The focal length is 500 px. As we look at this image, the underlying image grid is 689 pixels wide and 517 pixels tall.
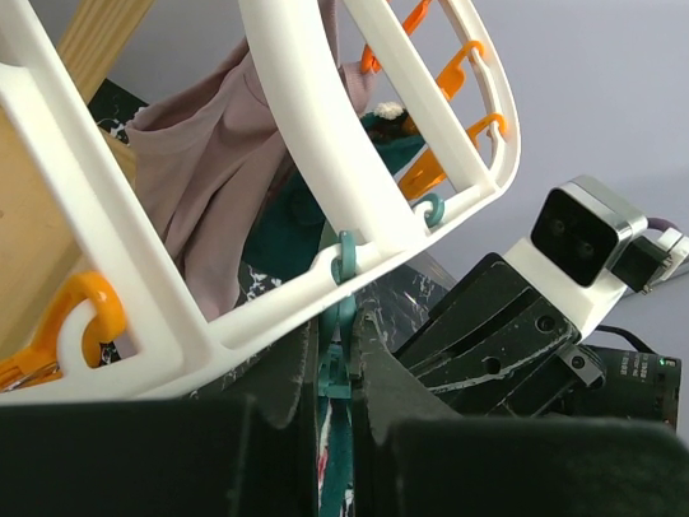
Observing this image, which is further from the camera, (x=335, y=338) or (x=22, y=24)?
(x=335, y=338)

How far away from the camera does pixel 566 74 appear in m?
0.640

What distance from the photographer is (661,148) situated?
28.70 inches

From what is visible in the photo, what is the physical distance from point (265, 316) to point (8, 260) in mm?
488

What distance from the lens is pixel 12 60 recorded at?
0.095 meters

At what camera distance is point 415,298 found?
94.3 centimetres

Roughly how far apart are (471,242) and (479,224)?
0.051 metres

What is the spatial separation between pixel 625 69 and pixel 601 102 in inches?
1.99

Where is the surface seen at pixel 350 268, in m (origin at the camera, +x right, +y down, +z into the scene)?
(0.002, 0.002, 0.125)

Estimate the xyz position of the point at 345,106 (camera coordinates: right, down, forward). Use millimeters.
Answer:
(0, -45, 148)

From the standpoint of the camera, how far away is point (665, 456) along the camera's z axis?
3.2 centimetres

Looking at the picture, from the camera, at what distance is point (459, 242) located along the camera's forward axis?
0.923 meters

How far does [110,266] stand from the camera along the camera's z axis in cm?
9.3

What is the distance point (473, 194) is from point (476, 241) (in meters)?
0.735

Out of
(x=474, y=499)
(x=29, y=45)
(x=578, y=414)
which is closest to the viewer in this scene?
(x=474, y=499)

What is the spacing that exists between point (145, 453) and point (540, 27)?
67.7 cm

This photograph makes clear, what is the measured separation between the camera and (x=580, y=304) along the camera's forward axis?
239mm

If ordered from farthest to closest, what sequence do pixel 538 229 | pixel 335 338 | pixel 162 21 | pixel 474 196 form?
pixel 162 21
pixel 538 229
pixel 474 196
pixel 335 338

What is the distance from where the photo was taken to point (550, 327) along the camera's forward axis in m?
0.226

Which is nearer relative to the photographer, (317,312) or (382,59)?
(317,312)

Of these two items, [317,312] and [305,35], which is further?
[305,35]

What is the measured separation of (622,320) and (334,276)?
40.37 inches

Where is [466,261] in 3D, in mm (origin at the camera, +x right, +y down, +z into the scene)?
(238, 6, 969)
